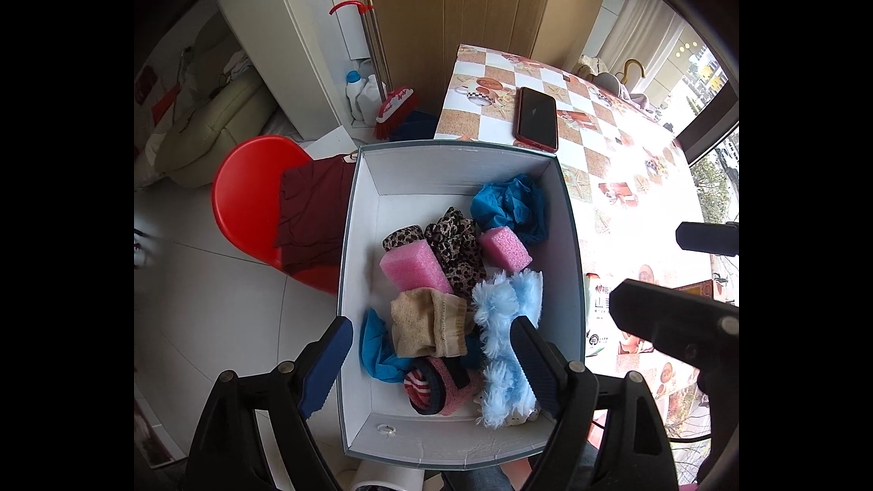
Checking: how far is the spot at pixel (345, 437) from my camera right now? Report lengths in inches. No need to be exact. 6
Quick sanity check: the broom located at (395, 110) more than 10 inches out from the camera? yes
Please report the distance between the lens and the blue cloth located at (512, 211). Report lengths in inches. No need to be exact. 9
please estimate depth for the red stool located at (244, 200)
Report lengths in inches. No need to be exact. 16
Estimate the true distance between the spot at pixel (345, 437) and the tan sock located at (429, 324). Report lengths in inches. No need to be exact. 5
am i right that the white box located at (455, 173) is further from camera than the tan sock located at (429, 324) yes
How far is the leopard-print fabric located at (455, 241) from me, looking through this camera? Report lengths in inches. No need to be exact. 9
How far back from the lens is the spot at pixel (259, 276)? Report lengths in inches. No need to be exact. 33
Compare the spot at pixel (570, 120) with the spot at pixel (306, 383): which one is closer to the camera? spot at pixel (306, 383)
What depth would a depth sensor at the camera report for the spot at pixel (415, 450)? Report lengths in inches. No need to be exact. 6
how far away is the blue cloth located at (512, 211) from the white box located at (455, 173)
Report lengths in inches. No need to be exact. 3
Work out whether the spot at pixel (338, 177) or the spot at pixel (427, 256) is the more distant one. spot at pixel (338, 177)
